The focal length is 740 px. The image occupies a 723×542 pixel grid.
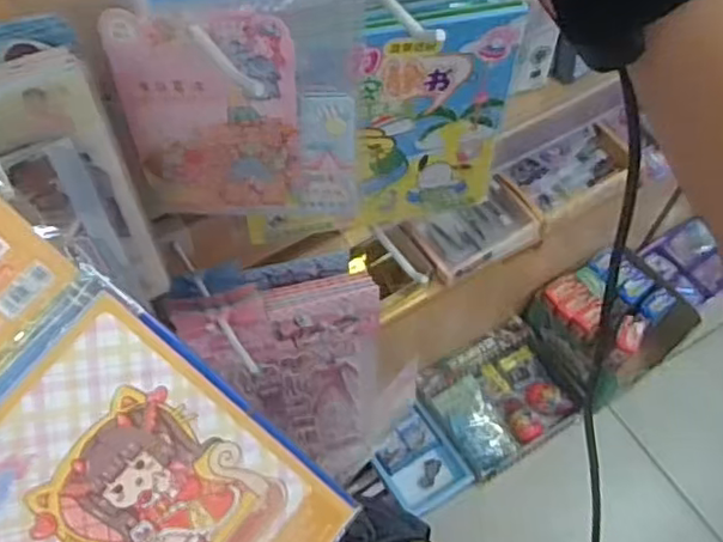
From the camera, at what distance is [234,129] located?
41.8 cm

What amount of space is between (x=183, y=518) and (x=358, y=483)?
1138mm

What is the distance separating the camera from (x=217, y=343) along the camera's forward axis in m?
0.593

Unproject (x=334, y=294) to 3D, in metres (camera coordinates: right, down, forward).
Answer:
(-0.023, 0.019, 0.583)

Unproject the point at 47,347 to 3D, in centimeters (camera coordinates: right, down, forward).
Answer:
(-10.4, 2.5, 23.8)

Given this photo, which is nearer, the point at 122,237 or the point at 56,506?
the point at 56,506

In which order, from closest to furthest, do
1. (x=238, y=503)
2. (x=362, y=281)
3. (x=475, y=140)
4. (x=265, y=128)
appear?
(x=238, y=503) < (x=265, y=128) < (x=475, y=140) < (x=362, y=281)

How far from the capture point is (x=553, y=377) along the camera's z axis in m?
1.663

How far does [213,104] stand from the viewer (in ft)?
1.324

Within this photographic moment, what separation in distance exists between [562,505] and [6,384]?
55.72 inches

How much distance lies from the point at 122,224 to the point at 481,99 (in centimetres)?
23.7

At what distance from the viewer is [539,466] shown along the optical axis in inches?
59.37

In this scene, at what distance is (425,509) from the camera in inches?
60.56

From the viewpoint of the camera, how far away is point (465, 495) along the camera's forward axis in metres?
1.529

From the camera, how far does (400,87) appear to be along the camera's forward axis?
45.7 centimetres

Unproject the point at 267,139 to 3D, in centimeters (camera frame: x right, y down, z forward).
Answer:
(-5.5, -7.6, 42.8)

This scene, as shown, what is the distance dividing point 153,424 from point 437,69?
0.287 m

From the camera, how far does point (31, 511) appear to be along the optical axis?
239mm

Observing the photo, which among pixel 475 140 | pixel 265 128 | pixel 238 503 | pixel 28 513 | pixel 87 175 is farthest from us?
pixel 475 140

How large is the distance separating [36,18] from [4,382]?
203 mm

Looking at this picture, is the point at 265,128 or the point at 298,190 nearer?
the point at 265,128

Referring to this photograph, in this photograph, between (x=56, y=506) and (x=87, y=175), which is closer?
(x=56, y=506)

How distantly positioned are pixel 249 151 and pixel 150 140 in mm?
57
